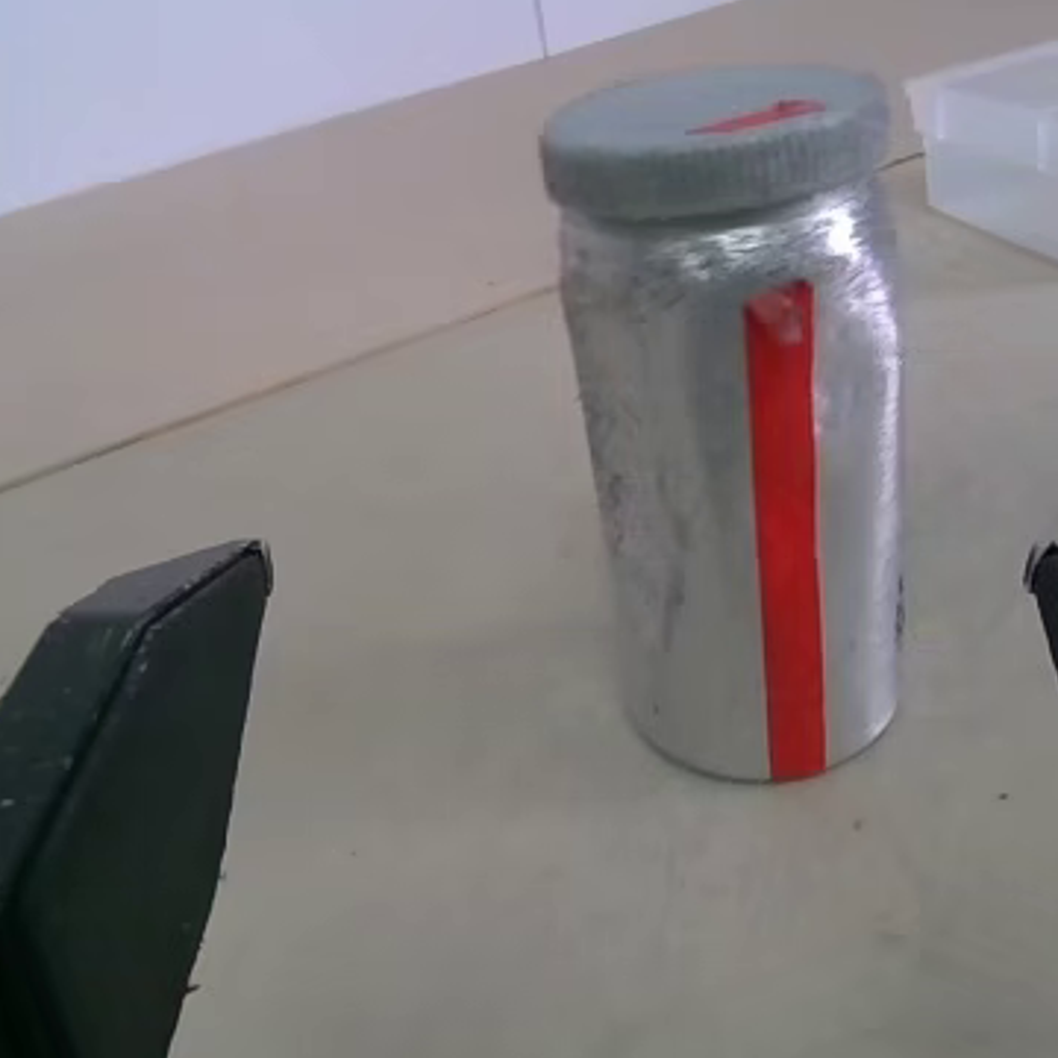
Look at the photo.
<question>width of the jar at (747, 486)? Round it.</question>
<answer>About 5 cm</answer>
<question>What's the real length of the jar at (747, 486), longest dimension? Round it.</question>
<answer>About 11 cm</answer>
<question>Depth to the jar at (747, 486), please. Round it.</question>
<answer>About 16 cm</answer>
